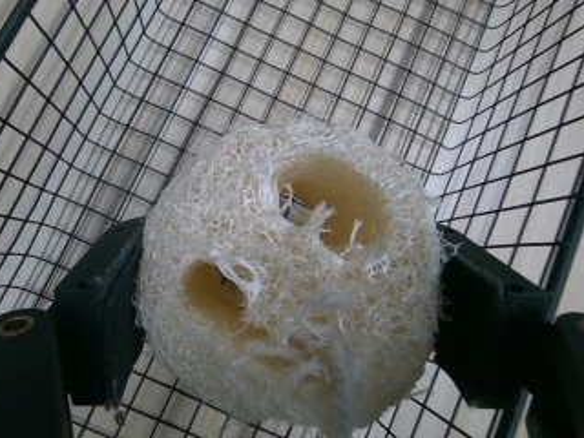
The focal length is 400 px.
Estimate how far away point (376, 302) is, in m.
0.07
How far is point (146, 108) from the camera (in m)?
0.17
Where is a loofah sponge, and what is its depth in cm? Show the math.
Position in the image: (291, 274)
Edge pixels: (143, 243), (438, 302)
Size in pixels = √((438 − 143)² + (302 − 243)²) = 301 px
True size ≈ 5.9 cm
Depth = focal length × true size ÷ size in pixels = 400 × 5.9 ÷ 301 = 7.8 cm
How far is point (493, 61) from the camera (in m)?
0.19
